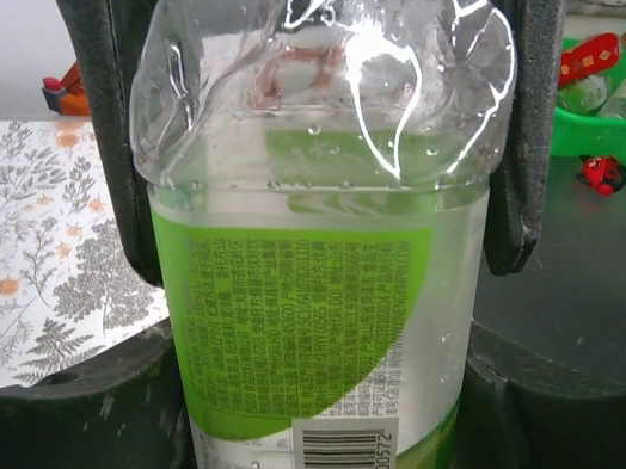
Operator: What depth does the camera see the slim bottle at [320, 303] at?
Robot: approximately 6.6 cm
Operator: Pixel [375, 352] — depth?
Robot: approximately 7.0 cm
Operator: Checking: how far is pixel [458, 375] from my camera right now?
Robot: approximately 8.2 cm
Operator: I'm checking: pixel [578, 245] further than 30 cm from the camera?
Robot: yes
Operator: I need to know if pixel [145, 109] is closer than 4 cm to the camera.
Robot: no
